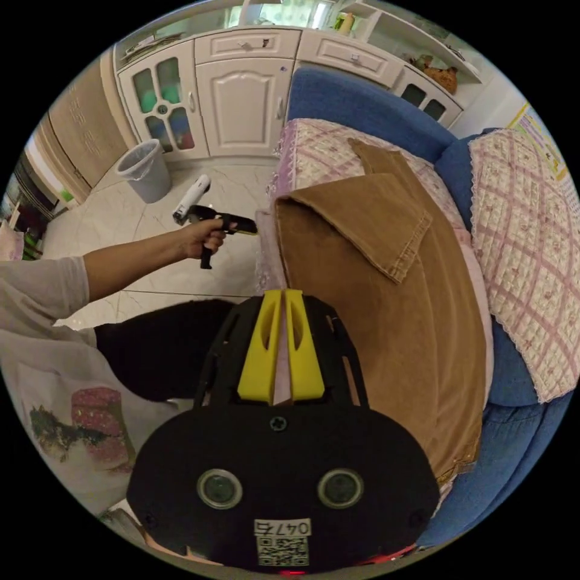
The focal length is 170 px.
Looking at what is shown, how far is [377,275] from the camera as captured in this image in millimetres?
608

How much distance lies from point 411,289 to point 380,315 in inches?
7.25

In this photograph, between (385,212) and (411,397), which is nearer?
(411,397)

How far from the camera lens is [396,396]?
19.91 inches

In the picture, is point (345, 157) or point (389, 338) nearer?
point (389, 338)

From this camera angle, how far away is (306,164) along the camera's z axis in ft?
2.46

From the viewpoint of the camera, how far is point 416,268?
24.07 inches

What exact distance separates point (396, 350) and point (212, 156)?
9.457 feet

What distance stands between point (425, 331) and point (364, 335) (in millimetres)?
280

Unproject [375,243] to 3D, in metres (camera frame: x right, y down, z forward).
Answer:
(0.339, -0.216, 0.628)

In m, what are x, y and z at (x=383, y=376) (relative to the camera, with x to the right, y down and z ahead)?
(0.334, 0.292, 0.529)

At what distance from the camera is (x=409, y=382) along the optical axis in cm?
51.3

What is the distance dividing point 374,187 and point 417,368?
835 mm

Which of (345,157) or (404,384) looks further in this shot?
(345,157)

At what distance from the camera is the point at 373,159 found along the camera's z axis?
0.79 metres

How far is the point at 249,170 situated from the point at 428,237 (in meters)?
2.32

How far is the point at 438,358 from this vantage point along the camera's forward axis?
53.5 centimetres

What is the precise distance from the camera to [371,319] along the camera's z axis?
0.57 meters

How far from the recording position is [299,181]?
72.4 centimetres

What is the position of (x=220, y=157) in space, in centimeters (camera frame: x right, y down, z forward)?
(-102.2, -195.8, 182.7)

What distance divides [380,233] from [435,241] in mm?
378
